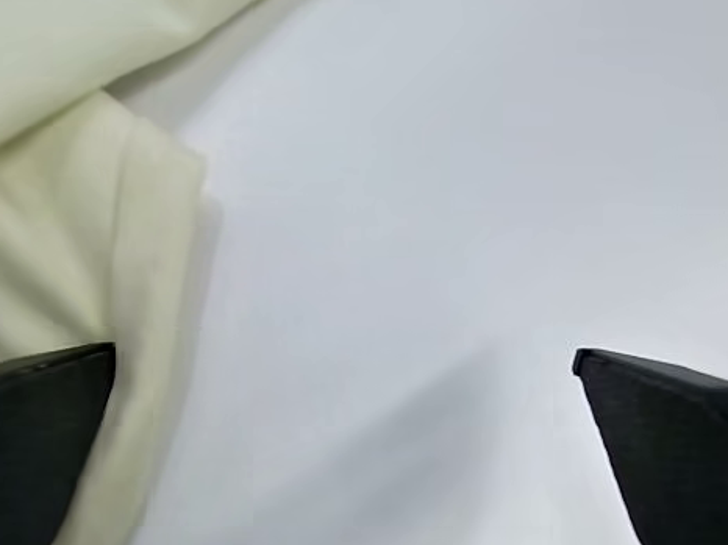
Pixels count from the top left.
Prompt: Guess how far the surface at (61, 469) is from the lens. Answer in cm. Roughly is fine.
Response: Depth: 7 centimetres.

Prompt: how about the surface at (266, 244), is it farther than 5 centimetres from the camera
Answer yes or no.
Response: yes

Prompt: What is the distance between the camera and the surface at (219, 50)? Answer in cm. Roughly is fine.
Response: 14 centimetres.

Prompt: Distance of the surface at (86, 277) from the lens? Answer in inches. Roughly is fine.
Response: Estimated at 4 inches.

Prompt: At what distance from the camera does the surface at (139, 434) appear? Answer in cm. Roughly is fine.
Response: Around 9 centimetres.

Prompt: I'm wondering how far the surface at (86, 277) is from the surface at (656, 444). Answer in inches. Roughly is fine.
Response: approx 4 inches

